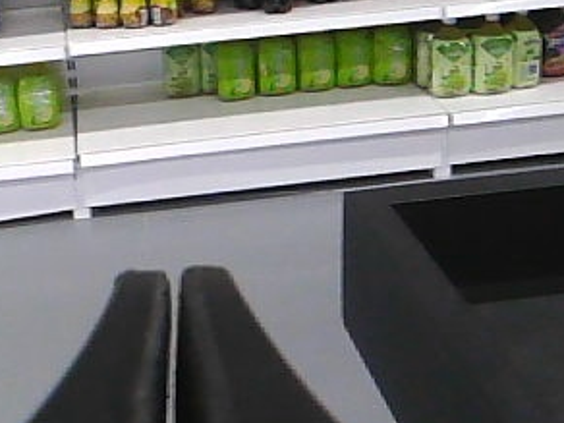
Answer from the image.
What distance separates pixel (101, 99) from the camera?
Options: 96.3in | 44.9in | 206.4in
96.3in
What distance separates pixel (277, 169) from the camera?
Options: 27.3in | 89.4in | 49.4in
89.4in
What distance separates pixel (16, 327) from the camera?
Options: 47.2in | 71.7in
71.7in
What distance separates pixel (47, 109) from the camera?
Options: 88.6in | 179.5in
88.6in
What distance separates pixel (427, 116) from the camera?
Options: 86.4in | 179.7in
86.4in
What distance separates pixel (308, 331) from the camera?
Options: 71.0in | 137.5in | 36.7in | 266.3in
71.0in
